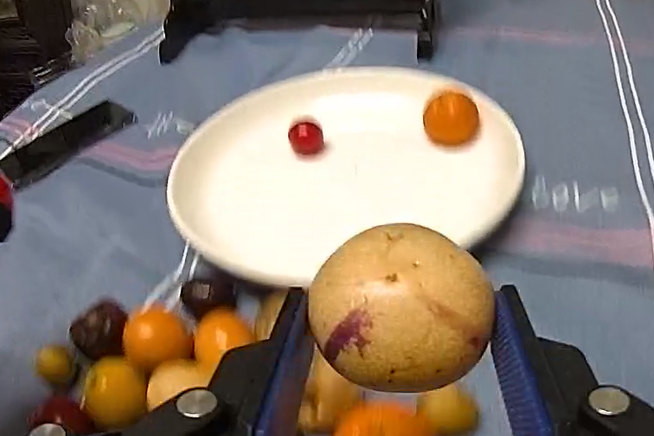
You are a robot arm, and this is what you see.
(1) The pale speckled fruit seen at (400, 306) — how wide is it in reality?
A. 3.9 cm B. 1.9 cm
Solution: A
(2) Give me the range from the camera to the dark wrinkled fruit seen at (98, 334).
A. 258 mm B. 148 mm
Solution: A
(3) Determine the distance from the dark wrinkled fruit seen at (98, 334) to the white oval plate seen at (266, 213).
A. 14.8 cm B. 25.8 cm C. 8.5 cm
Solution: A
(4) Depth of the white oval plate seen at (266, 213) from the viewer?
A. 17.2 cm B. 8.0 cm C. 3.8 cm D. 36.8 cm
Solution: D
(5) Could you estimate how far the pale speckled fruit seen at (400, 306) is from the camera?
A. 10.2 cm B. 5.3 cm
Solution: A
